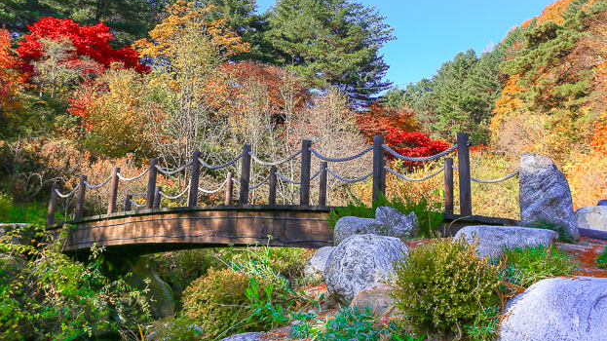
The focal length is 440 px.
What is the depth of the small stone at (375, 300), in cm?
352.8
